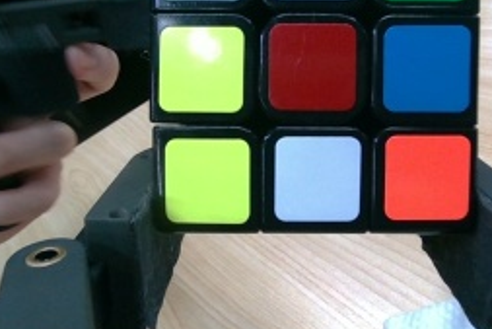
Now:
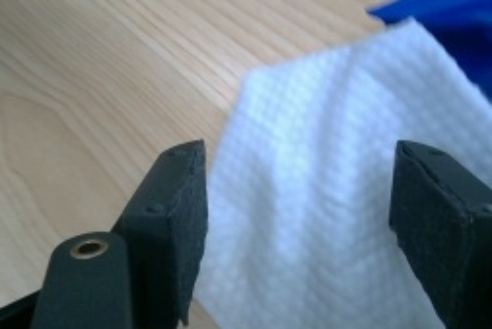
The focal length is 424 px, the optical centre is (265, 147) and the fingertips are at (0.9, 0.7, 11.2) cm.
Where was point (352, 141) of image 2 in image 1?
out of view
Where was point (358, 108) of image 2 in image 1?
out of view
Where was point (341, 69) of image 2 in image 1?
[456, 317]
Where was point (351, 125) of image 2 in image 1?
out of view
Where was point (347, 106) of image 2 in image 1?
out of view
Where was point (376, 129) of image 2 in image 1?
out of view
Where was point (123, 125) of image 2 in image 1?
out of view
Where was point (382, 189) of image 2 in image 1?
out of view
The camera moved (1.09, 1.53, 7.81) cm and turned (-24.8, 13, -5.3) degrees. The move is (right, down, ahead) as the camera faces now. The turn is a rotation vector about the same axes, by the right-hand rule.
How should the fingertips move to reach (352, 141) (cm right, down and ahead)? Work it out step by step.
Same point in image 1: out of view, so can't triangulate
Depth by eye: about 11.9 cm
Right of the camera = (x - centre x) * depth / focal length = (352 - 265) * 11.9 / 424 = 2.4 cm
Down from the camera = (y - centre y) * depth / focal length = (141 - 147) * 11.9 / 424 = -0.2 cm
Offset = (right, down, depth) - fingertips = (2.4, -0.2, 11.9) - (0.9, 0.7, 11.2) = (1.5, -0.9, 0.7) cm
Would closing now pinch that exact spot? maybe
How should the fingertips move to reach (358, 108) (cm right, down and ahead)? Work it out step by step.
Same point in image 1: out of view, so can't triangulate
Depth by eye: about 12.0 cm
Right of the camera = (x - centre x) * depth / focal length = (358 - 265) * 12.0 / 424 = 2.6 cm
Down from the camera = (y - centre y) * depth / focal length = (108 - 147) * 12.0 / 424 = -1.1 cm
Offset = (right, down, depth) - fingertips = (2.6, -1.1, 12.0) - (0.9, 0.7, 11.2) = (1.7, -1.8, 0.8) cm
Would closing now pinch that exact spot? maybe
